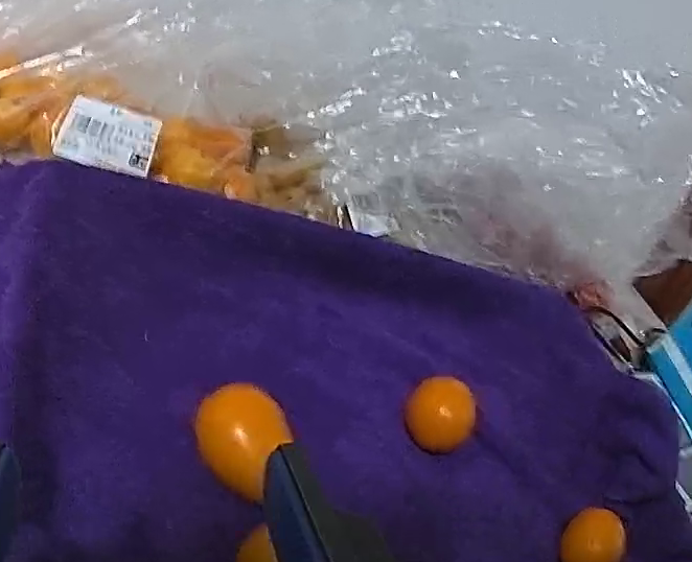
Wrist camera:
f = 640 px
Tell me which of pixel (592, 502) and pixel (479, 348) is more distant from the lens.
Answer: pixel (479, 348)
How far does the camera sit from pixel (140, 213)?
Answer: approx. 281mm
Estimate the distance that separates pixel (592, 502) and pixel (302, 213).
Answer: approx. 227mm
